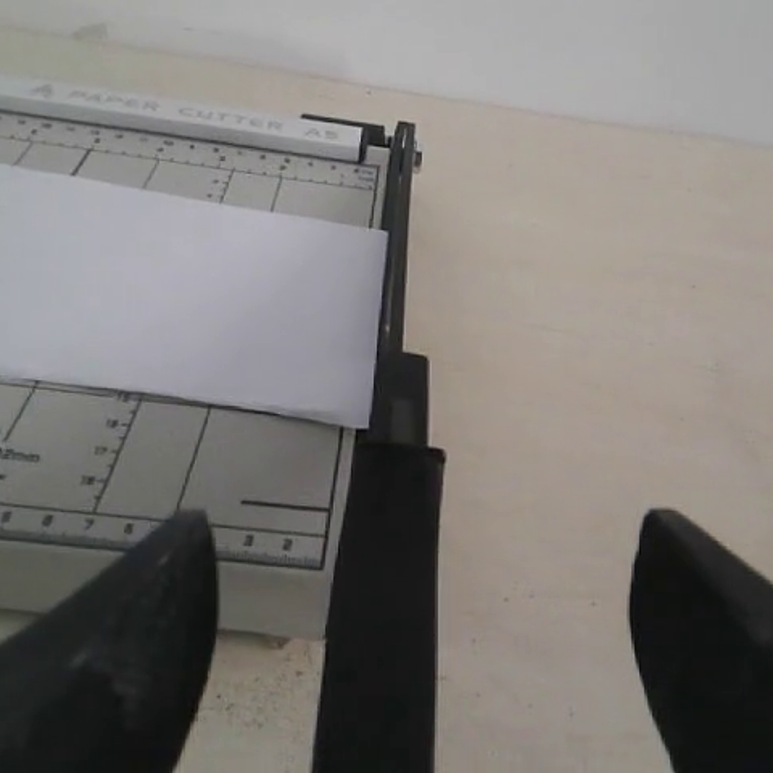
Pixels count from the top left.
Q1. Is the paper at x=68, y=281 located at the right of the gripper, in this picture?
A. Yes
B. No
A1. B

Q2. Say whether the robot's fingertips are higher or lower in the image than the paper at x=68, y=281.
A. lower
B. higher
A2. A

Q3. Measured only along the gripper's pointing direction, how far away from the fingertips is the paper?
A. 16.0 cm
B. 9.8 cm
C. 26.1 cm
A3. A

